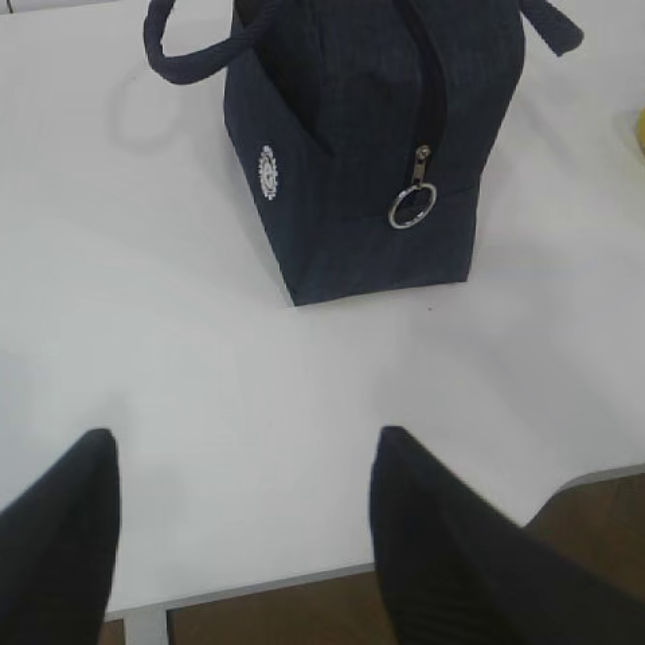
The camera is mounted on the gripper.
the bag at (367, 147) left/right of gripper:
right
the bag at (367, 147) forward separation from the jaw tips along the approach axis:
10.2 inches
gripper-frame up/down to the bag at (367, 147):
0.9 inches up
